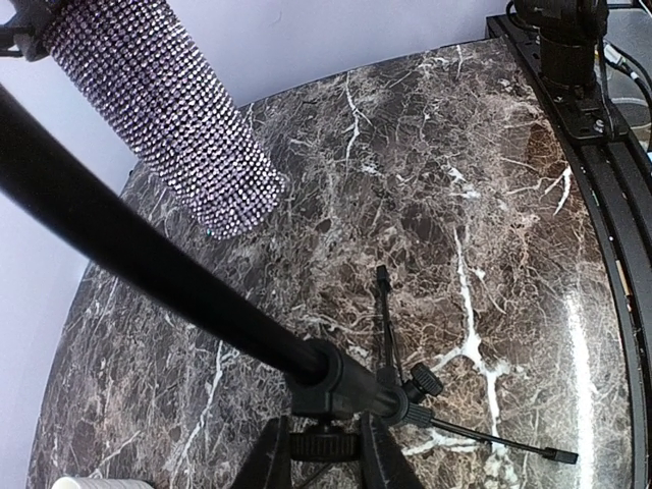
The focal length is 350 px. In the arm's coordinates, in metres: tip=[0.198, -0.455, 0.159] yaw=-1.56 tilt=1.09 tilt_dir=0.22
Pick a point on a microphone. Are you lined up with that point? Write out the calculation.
Microphone: pixel (127, 53)
Where the gripper would land if it went straight down: (325, 431)
Gap right in the image ≈ -0.016 m
Gap up in the image ≈ 0.074 m
Image right, in the arm's axes = (cos(yaw), sin(yaw)) = (cos(-1.56), sin(-1.56)) = (0.011, -1.000)
Image up, in the arm's axes = (-sin(yaw), cos(yaw)) = (1.000, 0.011)
Move = gap right * image right + gap up * image up = -0.016 * (0.011, -1.000) + 0.074 * (1.000, 0.011) = (0.074, 0.017) m
New position = tip + move = (0.198, -0.455) + (0.074, 0.017) = (0.272, -0.438) m
Length of the move = sqrt(0.074^2 + 0.017^2) = 0.076 m
Lined up (within 0.02 m)? 0.076 >= 0.02, so no
